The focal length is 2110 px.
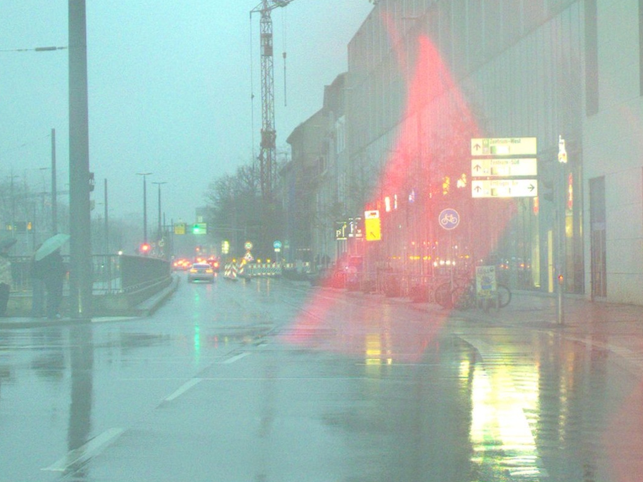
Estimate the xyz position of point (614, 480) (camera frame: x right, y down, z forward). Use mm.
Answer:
(7835, 6353, 56174)

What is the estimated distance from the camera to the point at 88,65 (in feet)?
150

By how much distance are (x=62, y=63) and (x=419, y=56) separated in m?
18.7

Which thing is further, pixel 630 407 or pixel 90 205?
pixel 630 407

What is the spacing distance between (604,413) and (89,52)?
1879 centimetres

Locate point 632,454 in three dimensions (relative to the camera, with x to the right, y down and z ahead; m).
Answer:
(8.36, 5.69, 56.49)

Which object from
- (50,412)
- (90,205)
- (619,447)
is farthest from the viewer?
(619,447)

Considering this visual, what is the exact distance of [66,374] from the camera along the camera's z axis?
146 feet

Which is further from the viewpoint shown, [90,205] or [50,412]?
[90,205]

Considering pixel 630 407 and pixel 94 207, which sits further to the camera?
pixel 630 407

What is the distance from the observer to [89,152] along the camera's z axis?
45.7 metres

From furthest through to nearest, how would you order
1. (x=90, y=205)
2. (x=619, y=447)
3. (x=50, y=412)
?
(x=619, y=447)
(x=90, y=205)
(x=50, y=412)

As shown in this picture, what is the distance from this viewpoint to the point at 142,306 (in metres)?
51.9

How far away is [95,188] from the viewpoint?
4569 cm

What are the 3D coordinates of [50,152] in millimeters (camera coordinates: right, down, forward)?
(-5121, -1655, 39881)

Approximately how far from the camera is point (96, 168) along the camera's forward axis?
45.7 m

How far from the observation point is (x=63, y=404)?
3968cm

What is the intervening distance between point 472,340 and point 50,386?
64.0 feet

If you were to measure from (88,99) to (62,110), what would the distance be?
6.17 metres

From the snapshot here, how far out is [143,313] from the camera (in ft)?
164

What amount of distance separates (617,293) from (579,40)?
680 centimetres

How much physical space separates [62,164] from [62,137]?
57 centimetres

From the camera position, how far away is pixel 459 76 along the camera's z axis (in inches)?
2235
